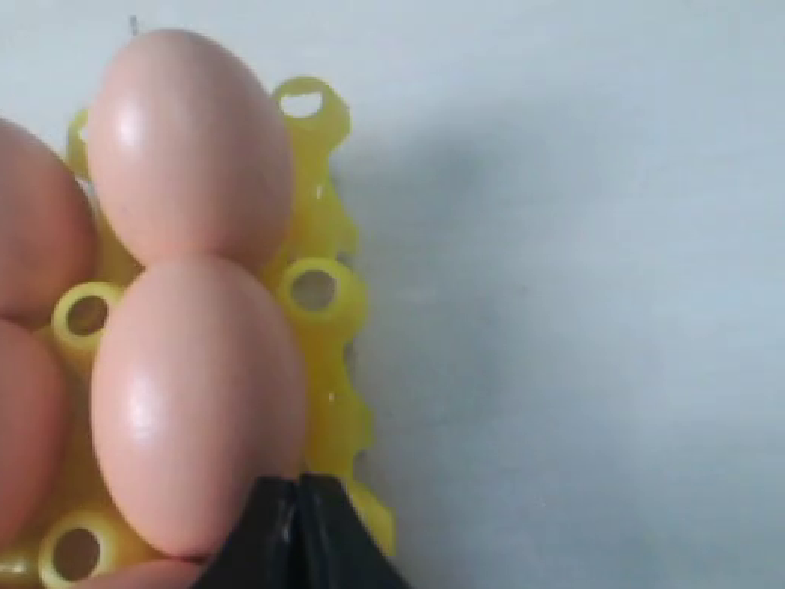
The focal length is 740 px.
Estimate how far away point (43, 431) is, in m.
0.137
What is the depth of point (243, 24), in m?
0.230
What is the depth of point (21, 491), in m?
0.133
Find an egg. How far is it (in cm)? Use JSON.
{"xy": [189, 150], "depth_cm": 13.0}
